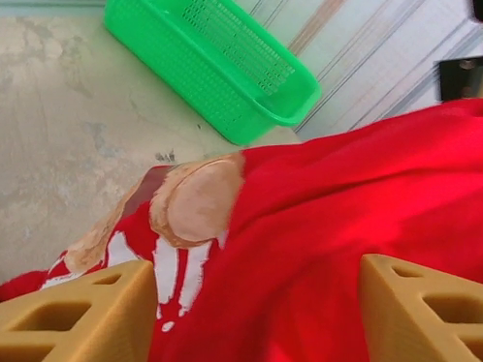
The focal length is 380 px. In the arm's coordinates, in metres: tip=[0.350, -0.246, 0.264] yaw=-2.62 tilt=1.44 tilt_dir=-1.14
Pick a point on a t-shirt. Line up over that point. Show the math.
T-shirt: pixel (380, 196)
Spot straight below the gripper: below the picture
Offset right in the picture ≈ 0.033 m
Offset up in the picture ≈ 0.028 m
Picture right, in the arm's axes = (cos(yaw), sin(yaw)) = (cos(-2.62), sin(-2.62)) = (-0.867, -0.498)
Picture up, in the arm's axes = (-sin(yaw), cos(yaw)) = (0.498, -0.867)
Move = offset right × picture right + offset up × picture up = 0.033 × (-0.867, -0.498) + 0.028 × (0.498, -0.867) = (-0.015, -0.041) m
Target = tip + move = (0.350, -0.246) + (-0.015, -0.041) = (0.335, -0.287) m
Length of the move = √((-0.015)² + (-0.041)²) = 0.044 m
Lined up before moving (within 0.02 m)? 0.044 ≥ 0.02, so no
